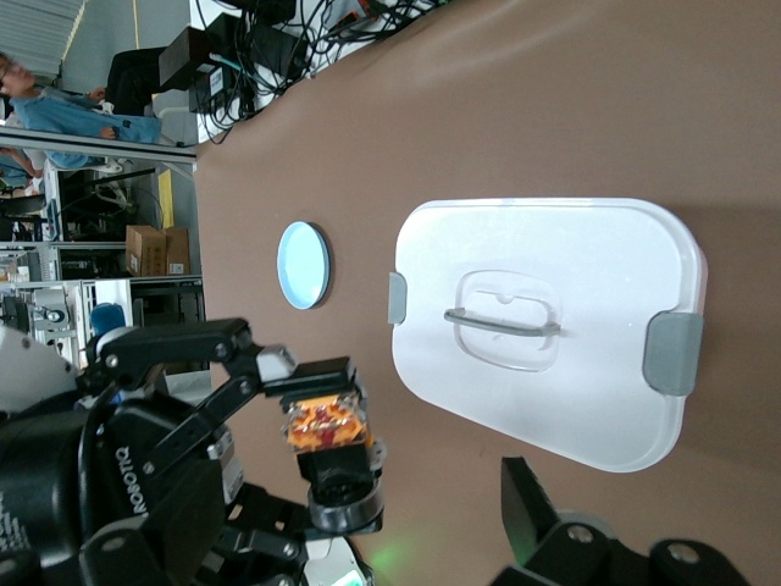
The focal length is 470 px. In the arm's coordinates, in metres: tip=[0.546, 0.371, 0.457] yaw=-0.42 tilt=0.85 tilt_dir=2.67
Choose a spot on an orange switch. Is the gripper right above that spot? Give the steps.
Orange switch: at (326, 429)
Going straight down, the gripper lands at: (668, 348)
Gap right in the picture ≈ -0.048 m
Gap up in the picture ≈ -0.004 m
Picture right, in the arm's axes = (cos(yaw), sin(yaw)) = (cos(-0.42), sin(-0.42)) = (0.913, -0.408)
Picture up, in the arm's axes = (-sin(yaw), cos(yaw)) = (0.408, 0.913)
Move = gap right × picture right + gap up × picture up = -0.048 × (0.913, -0.408) + (-0.004) × (0.408, 0.913) = (-0.045, 0.016) m
Target = tip + move = (0.546, 0.371) + (-0.045, 0.016) = (0.501, 0.387) m
Distance to move = √((-0.045)² + 0.016²) = 0.048 m
Lined up (within 0.02 m)? 0.048 ≥ 0.02, so no
